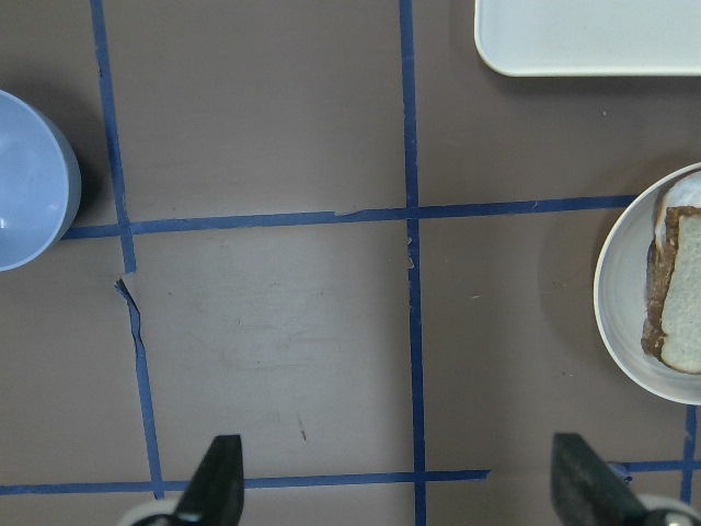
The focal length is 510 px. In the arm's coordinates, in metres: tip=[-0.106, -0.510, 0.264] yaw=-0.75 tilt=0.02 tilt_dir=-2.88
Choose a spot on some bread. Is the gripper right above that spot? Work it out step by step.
Bread: at (673, 323)
Where the gripper would land: (374, 289)
Error right in the image ≈ 0.239 m
Error up in the image ≈ -0.028 m
Image right, in the arm's axes = (cos(yaw), sin(yaw)) = (cos(-0.75), sin(-0.75)) = (0.732, -0.682)
Image up, in the arm's axes = (-sin(yaw), cos(yaw)) = (0.682, 0.732)
Move = error right * image right + error up * image up = 0.239 * (0.732, -0.682) + (-0.028) * (0.682, 0.732) = (0.156, -0.183) m
New position = tip + move = (-0.106, -0.510) + (0.156, -0.183) = (0.050, -0.693) m
Length of the move = sqrt(0.156^2 + (-0.183)^2) = 0.240 m
Lined up (within 0.02 m)? 0.240 >= 0.02, so no
